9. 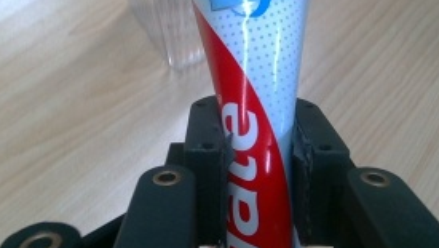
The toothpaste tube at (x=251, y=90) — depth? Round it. 8 centimeters
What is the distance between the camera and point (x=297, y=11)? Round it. 8 centimeters
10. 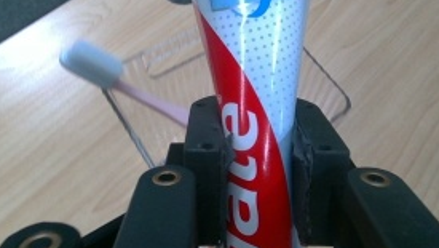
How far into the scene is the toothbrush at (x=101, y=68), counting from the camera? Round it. 17 centimeters
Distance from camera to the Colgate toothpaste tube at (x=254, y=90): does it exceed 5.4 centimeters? Yes
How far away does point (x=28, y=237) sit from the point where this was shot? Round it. 6 centimeters
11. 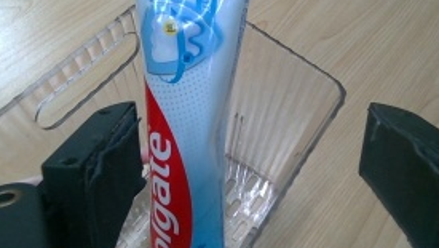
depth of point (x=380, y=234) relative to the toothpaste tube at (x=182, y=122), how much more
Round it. 8 centimeters
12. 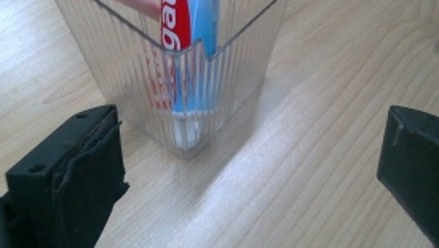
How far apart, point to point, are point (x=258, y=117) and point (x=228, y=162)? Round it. 4 centimeters
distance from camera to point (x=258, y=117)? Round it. 26 centimeters
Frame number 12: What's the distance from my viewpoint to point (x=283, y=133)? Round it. 25 centimeters
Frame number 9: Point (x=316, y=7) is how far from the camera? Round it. 30 centimeters
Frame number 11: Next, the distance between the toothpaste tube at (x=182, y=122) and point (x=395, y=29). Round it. 26 centimeters
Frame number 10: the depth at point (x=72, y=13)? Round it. 38 centimeters
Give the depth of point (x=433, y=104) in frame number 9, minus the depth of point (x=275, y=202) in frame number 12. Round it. 4 centimeters
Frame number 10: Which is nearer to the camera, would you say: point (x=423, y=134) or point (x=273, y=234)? Point (x=273, y=234)
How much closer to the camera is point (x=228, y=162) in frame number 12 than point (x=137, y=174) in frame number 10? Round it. 5 centimeters
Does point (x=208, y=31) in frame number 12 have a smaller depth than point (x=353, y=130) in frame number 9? Yes
